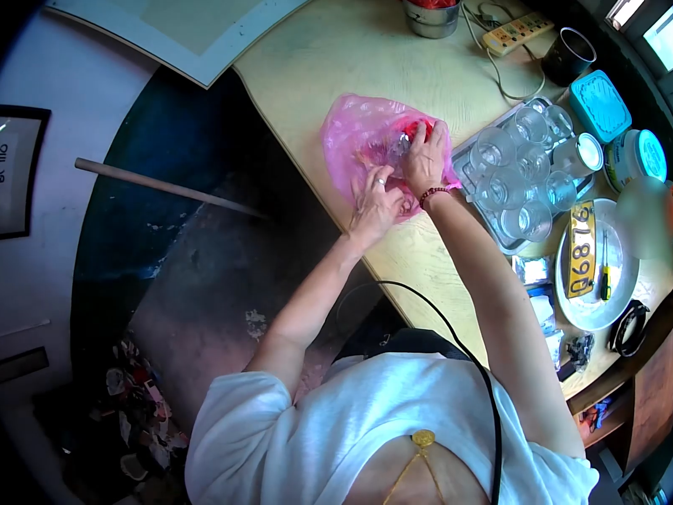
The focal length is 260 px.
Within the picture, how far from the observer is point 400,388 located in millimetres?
252

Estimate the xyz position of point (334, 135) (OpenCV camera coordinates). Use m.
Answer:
(-0.006, -0.216, 0.447)

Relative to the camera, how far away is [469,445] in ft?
0.527

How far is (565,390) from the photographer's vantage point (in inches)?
16.13

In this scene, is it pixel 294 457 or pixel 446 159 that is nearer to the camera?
pixel 294 457

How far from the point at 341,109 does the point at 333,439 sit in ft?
1.596

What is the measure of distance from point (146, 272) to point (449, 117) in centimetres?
234.5

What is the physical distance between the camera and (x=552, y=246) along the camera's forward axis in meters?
0.423

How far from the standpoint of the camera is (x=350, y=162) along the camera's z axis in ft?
1.627

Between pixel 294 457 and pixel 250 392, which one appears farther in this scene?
pixel 250 392

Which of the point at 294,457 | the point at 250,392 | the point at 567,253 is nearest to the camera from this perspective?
the point at 294,457

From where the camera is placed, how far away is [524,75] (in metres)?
0.382

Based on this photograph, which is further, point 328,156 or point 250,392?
point 328,156

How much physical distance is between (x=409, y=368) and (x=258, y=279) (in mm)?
1489

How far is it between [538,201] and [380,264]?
1.183 ft

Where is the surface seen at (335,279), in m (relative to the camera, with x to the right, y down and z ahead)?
(-0.001, 0.040, 0.389)

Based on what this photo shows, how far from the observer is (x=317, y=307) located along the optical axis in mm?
388

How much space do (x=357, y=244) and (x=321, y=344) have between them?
1.231 m

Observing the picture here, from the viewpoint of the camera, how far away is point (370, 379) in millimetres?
252

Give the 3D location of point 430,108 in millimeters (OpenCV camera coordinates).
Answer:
(204, -323, 486)

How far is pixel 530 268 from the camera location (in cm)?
42.9

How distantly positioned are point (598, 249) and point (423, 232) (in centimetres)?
46.6

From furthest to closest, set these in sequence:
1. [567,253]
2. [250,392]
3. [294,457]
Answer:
[567,253], [250,392], [294,457]
